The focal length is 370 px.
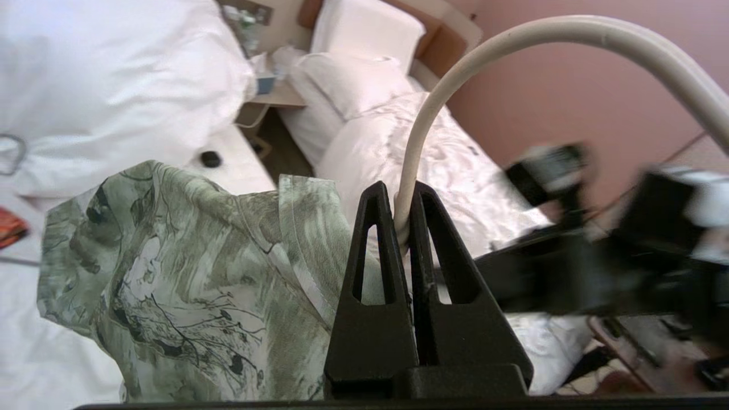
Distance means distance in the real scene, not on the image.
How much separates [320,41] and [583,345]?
5.997ft

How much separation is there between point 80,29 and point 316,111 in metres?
1.105

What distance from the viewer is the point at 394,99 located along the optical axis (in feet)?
5.886

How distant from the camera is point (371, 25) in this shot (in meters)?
1.918

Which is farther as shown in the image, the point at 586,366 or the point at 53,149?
the point at 586,366

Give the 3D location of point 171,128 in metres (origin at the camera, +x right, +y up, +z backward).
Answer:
(-0.473, 0.205, -0.910)

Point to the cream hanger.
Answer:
(433, 108)

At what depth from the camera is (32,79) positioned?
2.242ft

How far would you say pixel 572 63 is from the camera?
2076mm

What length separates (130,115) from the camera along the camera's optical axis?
2.681 feet

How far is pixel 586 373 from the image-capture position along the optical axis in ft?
4.780

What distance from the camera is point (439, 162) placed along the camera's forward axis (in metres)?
1.573

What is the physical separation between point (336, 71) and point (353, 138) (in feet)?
1.315

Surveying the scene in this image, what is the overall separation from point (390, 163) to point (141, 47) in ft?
3.022

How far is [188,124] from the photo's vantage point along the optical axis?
0.960m

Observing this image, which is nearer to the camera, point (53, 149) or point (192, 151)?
point (53, 149)

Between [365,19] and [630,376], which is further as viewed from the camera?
[365,19]

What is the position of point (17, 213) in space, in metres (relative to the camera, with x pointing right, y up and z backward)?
(-0.669, -0.002, -0.713)
